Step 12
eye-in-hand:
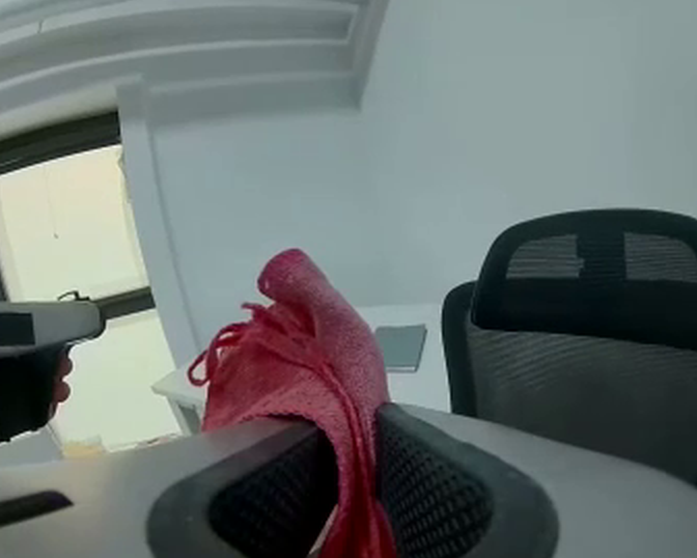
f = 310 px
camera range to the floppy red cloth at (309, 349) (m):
0.1
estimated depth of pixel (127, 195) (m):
1.3
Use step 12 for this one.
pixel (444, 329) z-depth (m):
0.6
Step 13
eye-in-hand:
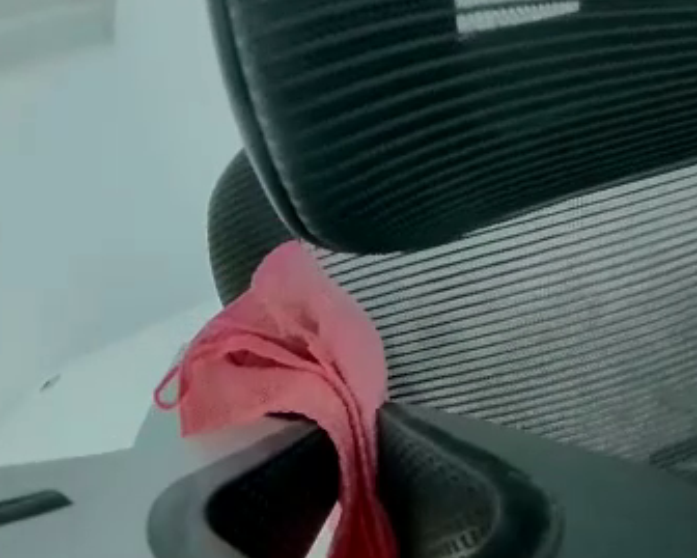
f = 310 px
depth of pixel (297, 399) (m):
0.1
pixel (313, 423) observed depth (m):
0.1
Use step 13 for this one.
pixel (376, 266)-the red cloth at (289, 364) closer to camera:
red cloth at (289, 364)
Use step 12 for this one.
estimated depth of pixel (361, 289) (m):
1.5
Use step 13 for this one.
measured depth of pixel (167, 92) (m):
0.7
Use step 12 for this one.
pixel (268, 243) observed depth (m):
1.3
